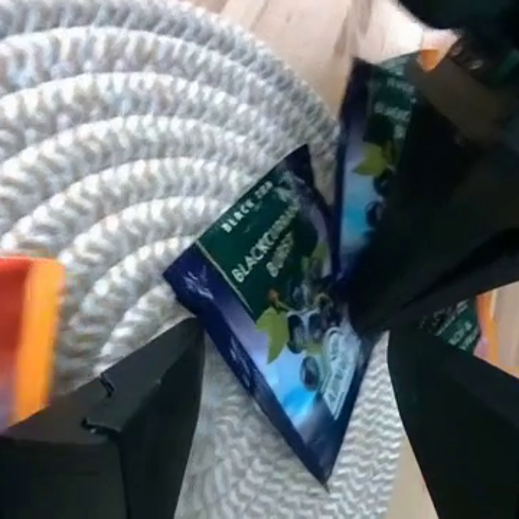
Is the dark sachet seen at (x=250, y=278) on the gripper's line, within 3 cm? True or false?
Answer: true
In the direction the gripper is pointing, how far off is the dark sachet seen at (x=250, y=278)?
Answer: Looks like 1.5 cm.
